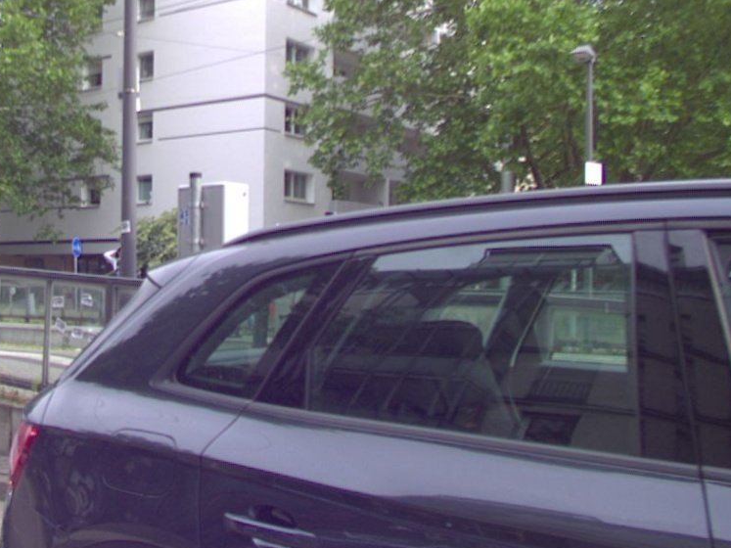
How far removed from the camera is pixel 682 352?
6.31 feet

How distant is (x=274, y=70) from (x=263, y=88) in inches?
48.1

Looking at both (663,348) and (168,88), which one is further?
(168,88)

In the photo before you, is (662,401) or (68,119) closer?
(662,401)

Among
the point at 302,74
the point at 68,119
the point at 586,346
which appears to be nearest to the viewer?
the point at 586,346

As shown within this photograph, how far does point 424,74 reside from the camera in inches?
1518

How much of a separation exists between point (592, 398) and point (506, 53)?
81.4 feet

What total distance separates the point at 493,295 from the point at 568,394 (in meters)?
1.49

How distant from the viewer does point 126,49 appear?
6.59 meters

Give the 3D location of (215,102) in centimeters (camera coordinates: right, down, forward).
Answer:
(-635, -714, 4148)

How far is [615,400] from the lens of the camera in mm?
3351

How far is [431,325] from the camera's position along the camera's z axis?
7.34 ft

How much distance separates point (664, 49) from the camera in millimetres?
29095

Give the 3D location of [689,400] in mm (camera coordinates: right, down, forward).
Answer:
(951, 375, 3308)

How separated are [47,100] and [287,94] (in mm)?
10312

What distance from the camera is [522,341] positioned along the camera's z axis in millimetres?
2109

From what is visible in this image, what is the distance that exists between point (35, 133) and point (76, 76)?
3.49m

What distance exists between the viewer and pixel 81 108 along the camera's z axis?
45219mm

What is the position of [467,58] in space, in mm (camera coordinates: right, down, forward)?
(3185, -6994, 34323)

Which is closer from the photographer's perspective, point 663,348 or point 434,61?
point 663,348

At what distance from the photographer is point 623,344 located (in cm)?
223

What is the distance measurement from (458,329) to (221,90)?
4038cm

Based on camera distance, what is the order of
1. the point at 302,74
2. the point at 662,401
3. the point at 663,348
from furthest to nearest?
the point at 302,74 → the point at 662,401 → the point at 663,348
